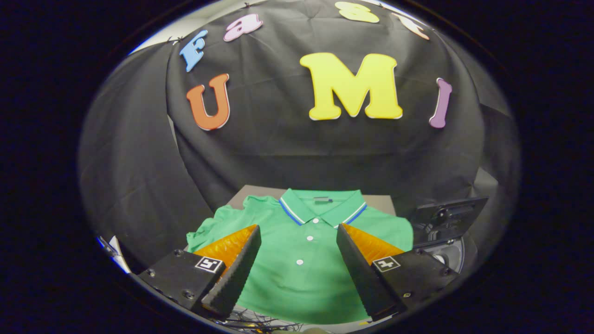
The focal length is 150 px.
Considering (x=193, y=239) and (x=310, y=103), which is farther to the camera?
(x=310, y=103)

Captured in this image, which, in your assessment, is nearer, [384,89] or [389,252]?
[389,252]

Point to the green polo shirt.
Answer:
(301, 260)

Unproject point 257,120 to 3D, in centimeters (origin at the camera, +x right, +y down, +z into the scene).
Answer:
(-18.2, -22.7, 57.5)

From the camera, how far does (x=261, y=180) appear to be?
0.74 m

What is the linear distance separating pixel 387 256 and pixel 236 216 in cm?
23.9

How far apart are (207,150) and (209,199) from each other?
0.43 m

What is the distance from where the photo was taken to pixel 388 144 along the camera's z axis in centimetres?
53.6

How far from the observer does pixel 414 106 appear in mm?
416

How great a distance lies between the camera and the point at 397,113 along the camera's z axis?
0.45 metres

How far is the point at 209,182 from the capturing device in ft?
2.69

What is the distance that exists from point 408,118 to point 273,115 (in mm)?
552

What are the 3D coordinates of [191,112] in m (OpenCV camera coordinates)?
(-0.598, -0.347, 0.590)

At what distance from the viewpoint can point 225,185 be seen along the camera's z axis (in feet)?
2.65

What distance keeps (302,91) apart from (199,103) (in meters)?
0.53

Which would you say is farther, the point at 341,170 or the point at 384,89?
the point at 341,170

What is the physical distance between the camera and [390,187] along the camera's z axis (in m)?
0.65

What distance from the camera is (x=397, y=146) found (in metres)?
0.53
